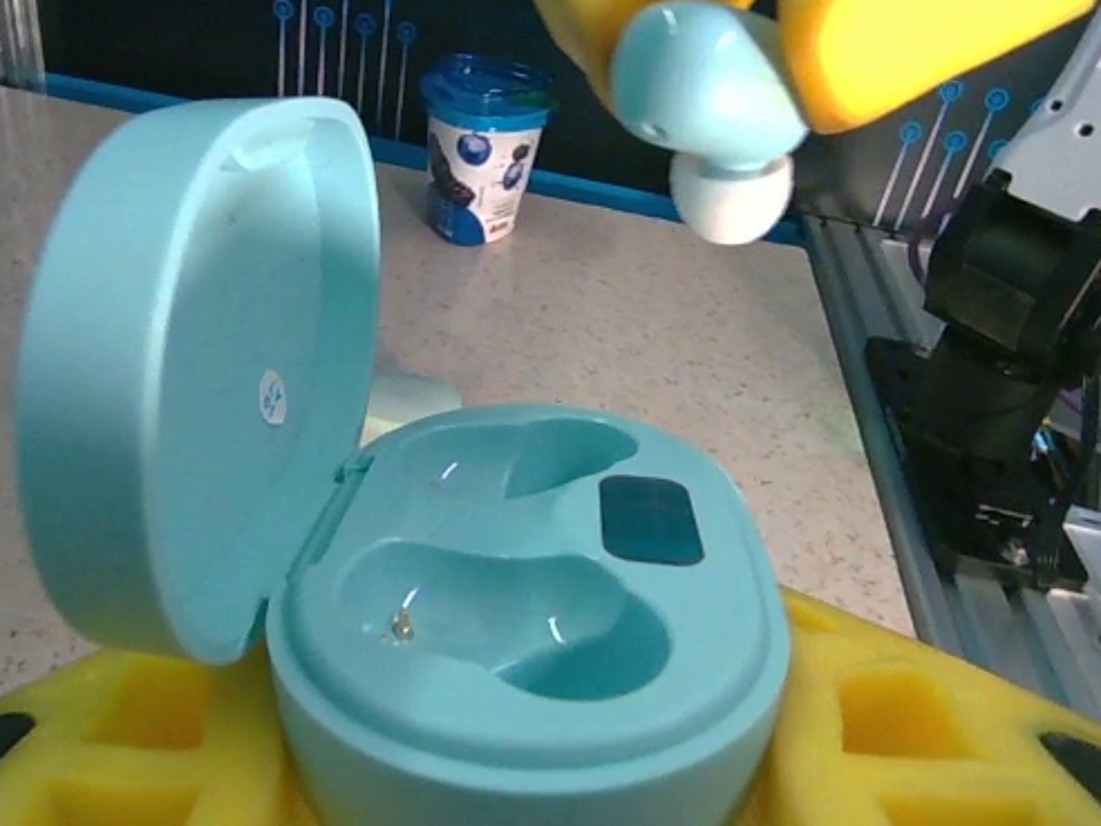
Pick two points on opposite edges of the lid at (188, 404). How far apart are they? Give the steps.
Real span ≈ 3.7 cm
Endpoints: (151, 650), (235, 101)
Span in pixels = sqrt((235 - 151)^2 + (650 - 101)^2) = 555 px
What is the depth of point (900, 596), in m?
0.380
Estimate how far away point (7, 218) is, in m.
0.549
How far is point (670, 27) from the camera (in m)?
0.075
